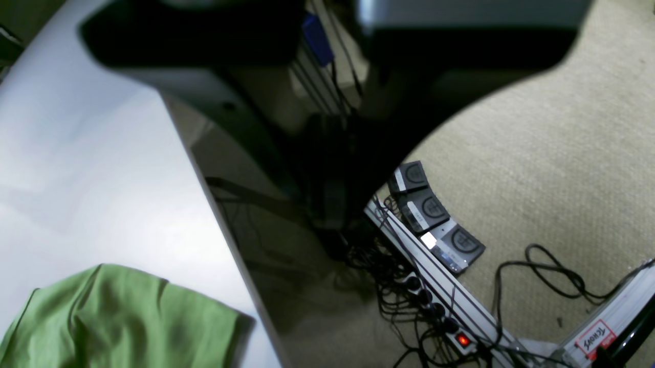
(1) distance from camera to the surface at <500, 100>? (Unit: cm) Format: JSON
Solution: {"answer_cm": 89.9}
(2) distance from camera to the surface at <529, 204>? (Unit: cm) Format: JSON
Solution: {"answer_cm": 75.4}
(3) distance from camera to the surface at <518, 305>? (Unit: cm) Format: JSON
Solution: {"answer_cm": 67.8}
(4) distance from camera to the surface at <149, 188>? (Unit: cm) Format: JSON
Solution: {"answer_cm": 21.5}
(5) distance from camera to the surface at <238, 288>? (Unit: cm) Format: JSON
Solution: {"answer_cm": 14.8}
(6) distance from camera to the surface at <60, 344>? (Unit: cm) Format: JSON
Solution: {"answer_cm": 15.2}
